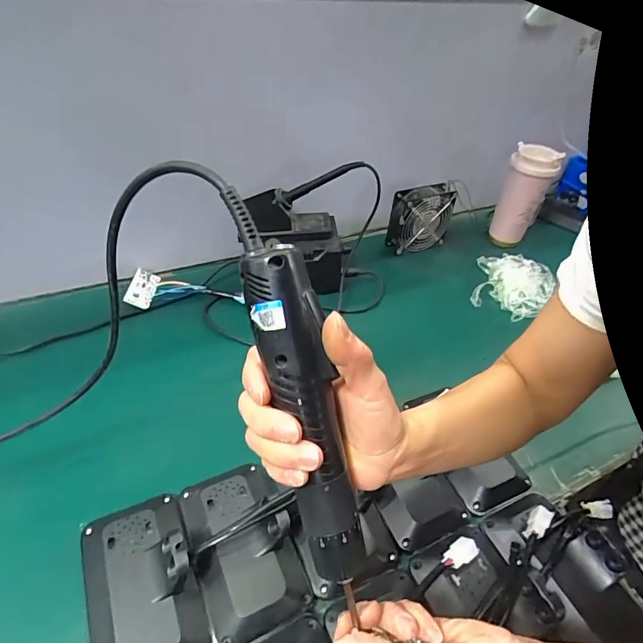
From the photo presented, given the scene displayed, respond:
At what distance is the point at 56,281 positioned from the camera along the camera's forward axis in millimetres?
755

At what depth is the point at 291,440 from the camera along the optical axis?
231 mm

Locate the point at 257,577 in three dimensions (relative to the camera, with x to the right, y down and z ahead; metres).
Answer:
(-0.059, 0.236, 0.394)

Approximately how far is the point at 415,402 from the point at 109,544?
0.384m

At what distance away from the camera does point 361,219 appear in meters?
0.812

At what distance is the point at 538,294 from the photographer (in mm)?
755

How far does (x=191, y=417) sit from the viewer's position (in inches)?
21.92

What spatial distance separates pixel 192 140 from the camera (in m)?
0.549

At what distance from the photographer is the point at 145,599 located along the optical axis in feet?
1.215

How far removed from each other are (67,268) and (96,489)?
0.428 m

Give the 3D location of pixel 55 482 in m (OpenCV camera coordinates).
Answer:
(-0.296, 0.179, 0.474)

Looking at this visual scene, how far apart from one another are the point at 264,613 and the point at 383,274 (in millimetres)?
543

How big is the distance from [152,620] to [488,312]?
2.090 feet

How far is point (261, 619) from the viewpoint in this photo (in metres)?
0.372

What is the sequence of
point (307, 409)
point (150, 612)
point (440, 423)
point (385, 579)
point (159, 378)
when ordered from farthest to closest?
point (159, 378)
point (385, 579)
point (150, 612)
point (440, 423)
point (307, 409)

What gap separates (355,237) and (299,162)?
23.1cm

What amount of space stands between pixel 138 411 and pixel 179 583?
232 mm

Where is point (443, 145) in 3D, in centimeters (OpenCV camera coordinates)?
(24.4, -35.2, 85.0)

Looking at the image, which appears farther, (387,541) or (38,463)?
(38,463)

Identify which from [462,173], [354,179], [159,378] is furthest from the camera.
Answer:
[462,173]

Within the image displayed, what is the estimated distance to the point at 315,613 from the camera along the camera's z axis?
38.9cm

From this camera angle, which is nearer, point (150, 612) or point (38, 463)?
point (150, 612)
